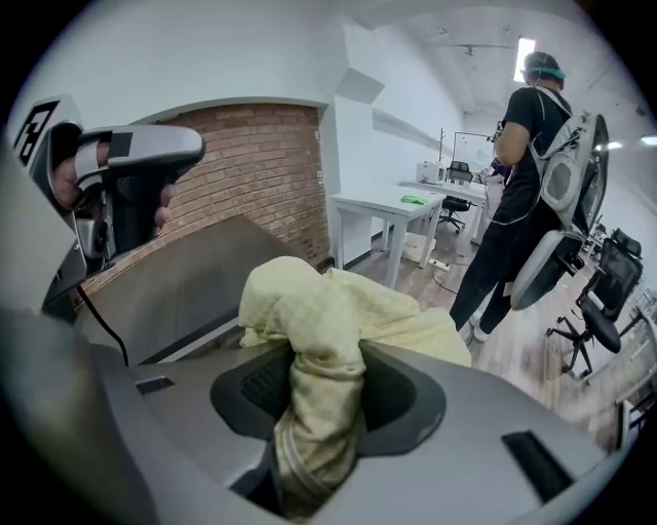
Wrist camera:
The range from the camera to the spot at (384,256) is 1.61 metres.
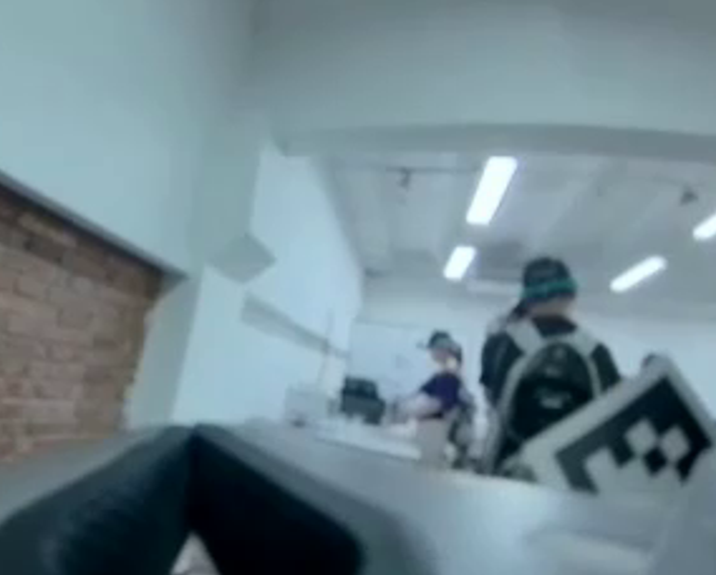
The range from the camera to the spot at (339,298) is 4.14 metres.
